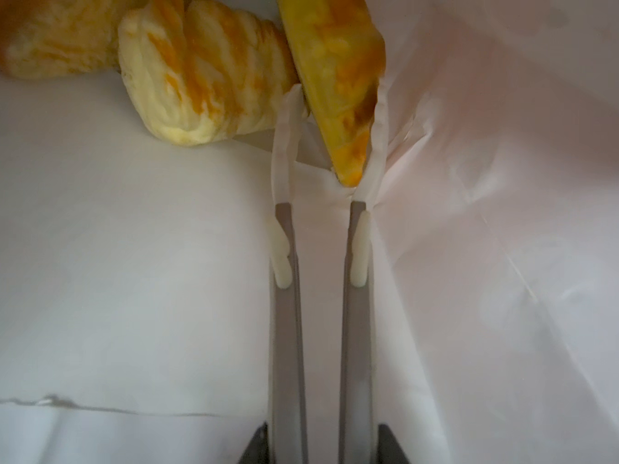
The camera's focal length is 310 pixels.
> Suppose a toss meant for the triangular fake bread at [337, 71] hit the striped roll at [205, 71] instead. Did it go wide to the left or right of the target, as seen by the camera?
Left.
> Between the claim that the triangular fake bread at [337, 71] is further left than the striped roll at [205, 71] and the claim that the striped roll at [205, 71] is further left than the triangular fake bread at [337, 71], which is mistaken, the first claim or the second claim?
The first claim.
